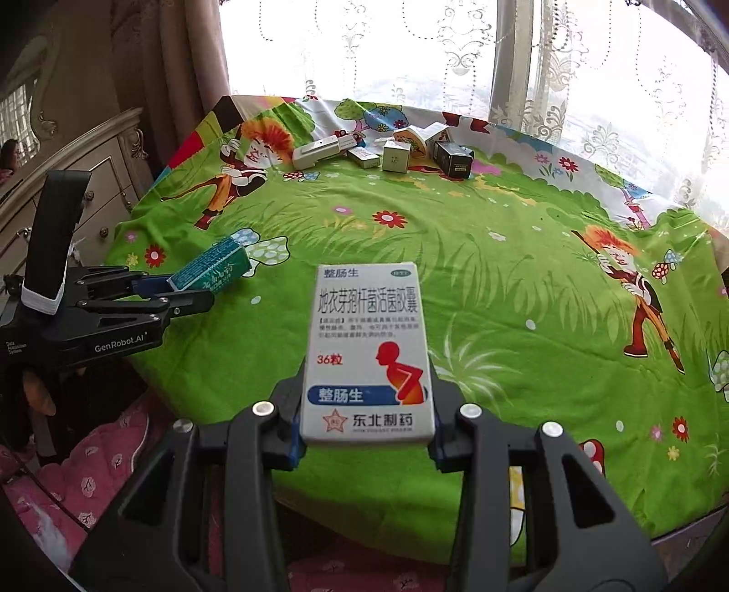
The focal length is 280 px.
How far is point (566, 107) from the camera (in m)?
0.38
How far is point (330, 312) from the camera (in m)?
0.10
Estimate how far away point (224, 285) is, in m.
0.21
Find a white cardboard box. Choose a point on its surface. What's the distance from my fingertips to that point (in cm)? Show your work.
Where the fingertips would meet: at (371, 360), depth ≈ 12.9 cm
White cardboard box: at (368, 391), depth ≈ 8.0 cm
Ahead = object depth − fingertip depth = 8.0 − 12.9 = -4.9 cm
Right of the fingertips ≈ -0.1 cm
Down from the fingertips ≈ -0.4 cm
Distance = √(ahead² + right² + down²) = √((-4.9)² + (-0.1)² + (-0.4)²) = 4.9 cm
